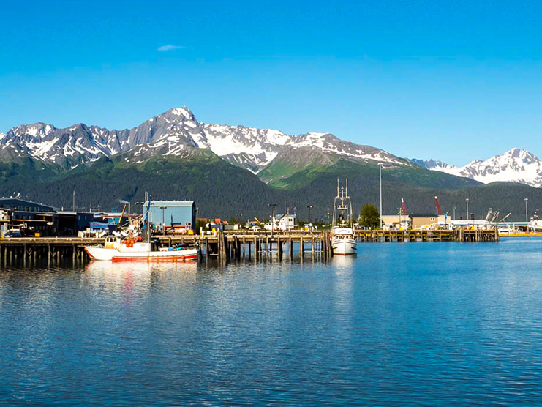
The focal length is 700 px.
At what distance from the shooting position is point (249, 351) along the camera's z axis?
42.9 metres

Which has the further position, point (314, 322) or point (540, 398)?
point (314, 322)

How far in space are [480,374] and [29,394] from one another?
72.2 ft

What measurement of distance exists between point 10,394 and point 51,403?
109 inches

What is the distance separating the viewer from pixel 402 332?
4935 cm

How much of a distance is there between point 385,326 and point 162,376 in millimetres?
21233

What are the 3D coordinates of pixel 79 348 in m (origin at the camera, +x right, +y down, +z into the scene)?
(-11.69, 8.85, 44.05)

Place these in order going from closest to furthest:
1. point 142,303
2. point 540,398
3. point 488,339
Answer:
point 540,398, point 488,339, point 142,303

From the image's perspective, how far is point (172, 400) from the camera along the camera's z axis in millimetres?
32008

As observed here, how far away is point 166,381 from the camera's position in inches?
1401

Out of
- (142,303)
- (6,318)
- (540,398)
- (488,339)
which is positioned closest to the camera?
(540,398)

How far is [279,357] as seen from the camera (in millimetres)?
40812

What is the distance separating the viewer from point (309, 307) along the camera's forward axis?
63685mm

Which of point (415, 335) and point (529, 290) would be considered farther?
point (529, 290)

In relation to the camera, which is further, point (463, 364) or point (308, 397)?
point (463, 364)

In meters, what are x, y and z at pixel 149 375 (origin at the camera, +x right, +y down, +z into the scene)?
(-6.16, 8.75, 36.62)

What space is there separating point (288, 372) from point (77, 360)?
12.3 m

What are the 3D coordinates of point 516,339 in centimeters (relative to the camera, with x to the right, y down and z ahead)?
(1610, 890, 4609)

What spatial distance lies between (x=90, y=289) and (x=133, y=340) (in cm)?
3628

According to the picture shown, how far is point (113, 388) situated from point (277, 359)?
993cm

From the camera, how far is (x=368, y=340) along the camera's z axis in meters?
46.1

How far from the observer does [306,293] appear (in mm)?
75407

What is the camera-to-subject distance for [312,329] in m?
50.9
